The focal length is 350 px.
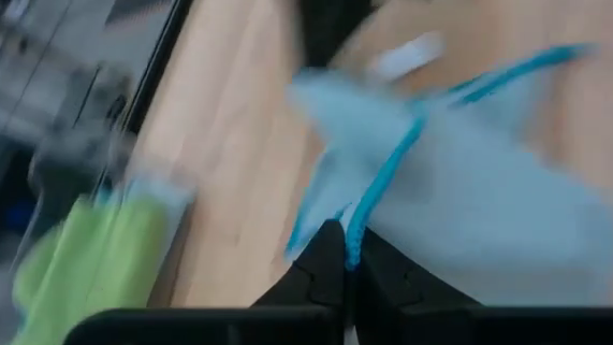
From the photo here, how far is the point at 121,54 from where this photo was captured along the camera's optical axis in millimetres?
2885

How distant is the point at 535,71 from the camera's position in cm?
23.4

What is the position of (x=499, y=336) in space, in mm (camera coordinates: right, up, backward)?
(20, -17, -35)

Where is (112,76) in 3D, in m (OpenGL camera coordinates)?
(-1.536, 0.755, -2.760)

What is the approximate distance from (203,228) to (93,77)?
309.2 cm

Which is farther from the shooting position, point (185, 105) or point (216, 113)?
point (185, 105)

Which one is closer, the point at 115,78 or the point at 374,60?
the point at 374,60

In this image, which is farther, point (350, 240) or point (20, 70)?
point (20, 70)

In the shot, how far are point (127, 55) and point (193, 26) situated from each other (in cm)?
271.3

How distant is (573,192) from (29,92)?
3802mm

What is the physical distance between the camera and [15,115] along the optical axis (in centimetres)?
274.6

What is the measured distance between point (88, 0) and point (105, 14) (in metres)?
0.797

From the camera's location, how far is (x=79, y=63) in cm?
300.3

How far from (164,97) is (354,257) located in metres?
0.489

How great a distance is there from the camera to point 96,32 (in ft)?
11.303

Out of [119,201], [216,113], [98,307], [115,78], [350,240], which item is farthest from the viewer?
[115,78]

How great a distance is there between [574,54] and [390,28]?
14.8cm

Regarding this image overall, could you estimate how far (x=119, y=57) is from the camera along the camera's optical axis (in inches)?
113.53

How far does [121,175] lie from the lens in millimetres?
482

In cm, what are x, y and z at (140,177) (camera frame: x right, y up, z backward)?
(-18.9, -0.6, -39.7)

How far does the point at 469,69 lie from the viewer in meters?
0.261

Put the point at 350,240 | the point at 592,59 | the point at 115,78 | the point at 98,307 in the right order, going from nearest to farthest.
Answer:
the point at 350,240
the point at 592,59
the point at 98,307
the point at 115,78

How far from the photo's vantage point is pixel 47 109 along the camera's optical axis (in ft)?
9.840
